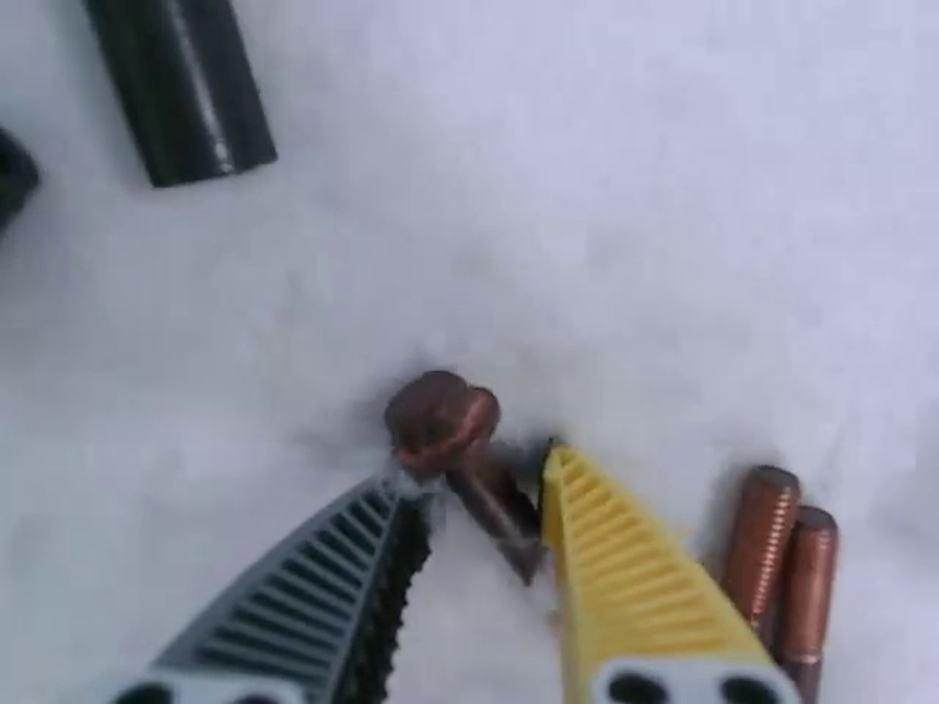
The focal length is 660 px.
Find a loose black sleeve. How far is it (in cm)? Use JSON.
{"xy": [184, 88], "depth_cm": 8.9}
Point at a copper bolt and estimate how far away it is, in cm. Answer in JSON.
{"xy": [448, 426], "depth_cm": 11.1}
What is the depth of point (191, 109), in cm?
8.9
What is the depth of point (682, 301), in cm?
12.0
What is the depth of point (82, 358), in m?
0.117
